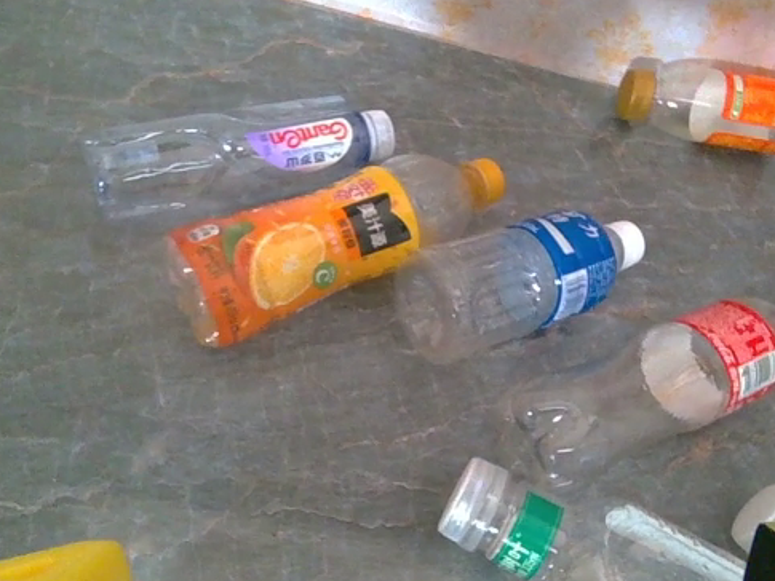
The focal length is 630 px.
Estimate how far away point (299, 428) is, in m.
0.325
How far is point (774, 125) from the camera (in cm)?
50.3
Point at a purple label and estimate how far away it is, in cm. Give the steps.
Location: (306, 147)
Edges: (259, 155), (352, 139)
Span in the image = √((352 − 259)² + (155 − 139)²) = 94 px
Real span ≈ 5.7 cm
Distance from the camera = focal length × real span / span in the image = 630 × 5.7 / 94 = 38.2 cm
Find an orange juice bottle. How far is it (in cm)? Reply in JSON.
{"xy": [253, 267], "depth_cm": 30.2}
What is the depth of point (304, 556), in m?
0.292
